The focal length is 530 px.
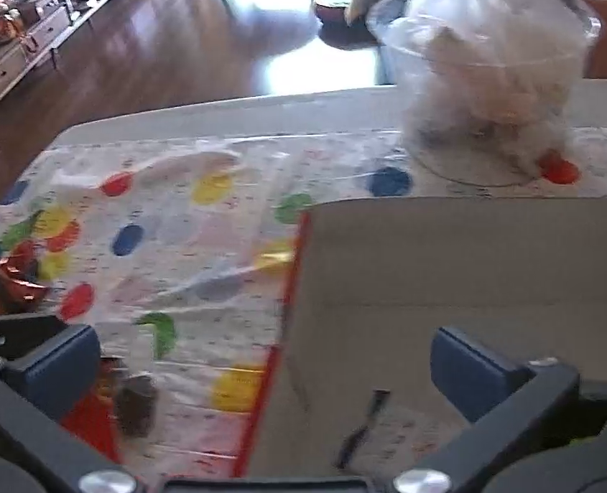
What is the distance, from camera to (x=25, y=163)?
7.463ft

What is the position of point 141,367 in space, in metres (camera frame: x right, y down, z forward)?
(-0.134, 0.103, 0.427)

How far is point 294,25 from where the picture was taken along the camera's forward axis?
2840 mm

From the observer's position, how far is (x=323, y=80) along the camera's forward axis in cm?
232.9

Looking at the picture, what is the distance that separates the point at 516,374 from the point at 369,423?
11.14 inches

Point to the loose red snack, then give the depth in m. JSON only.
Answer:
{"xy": [14, 282], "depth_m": 0.460}

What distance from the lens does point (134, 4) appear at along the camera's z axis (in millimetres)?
3708

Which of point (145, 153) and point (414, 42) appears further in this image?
point (145, 153)

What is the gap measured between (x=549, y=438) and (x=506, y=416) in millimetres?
10

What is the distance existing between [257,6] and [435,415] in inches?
129.40

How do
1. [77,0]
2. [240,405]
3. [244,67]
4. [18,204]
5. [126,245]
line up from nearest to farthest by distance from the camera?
1. [240,405]
2. [126,245]
3. [18,204]
4. [244,67]
5. [77,0]

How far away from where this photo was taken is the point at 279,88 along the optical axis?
92.57 inches

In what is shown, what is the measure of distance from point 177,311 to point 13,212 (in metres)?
0.323

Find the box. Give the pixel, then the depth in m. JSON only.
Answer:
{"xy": [495, 264], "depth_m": 0.378}

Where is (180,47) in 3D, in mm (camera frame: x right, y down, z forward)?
(-709, -1154, 2910)

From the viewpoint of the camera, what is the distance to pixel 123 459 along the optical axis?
36.7 centimetres

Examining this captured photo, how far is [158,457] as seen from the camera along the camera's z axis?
366 mm

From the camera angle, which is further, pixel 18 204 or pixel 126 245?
pixel 18 204

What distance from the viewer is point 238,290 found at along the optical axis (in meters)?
0.474
